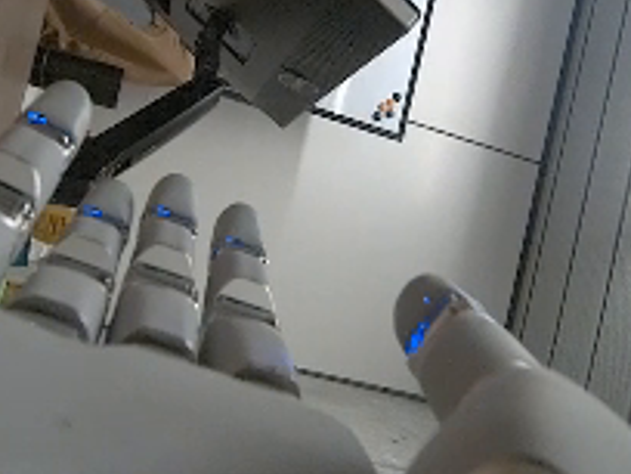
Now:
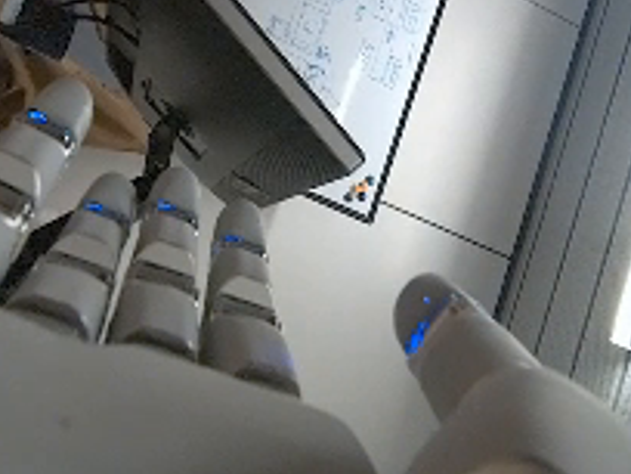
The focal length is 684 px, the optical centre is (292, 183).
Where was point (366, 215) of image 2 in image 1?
[395, 133]
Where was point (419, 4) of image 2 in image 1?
out of view
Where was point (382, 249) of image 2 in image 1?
[410, 168]
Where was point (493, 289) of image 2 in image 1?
[525, 195]
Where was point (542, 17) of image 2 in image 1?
out of view
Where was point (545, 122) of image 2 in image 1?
[564, 23]
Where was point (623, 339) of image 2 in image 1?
out of view
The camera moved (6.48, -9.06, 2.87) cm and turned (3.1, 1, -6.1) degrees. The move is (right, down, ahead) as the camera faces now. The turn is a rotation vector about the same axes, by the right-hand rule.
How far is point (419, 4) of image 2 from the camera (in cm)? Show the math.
Match in image 1: out of view, so can't triangulate
Depth ~ 223.2 cm
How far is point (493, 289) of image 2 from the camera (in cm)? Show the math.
Match in image 1: (525, 195)
Lens distortion: small, but non-square pixels can throw off triangulation
Depth ~ 255.1 cm
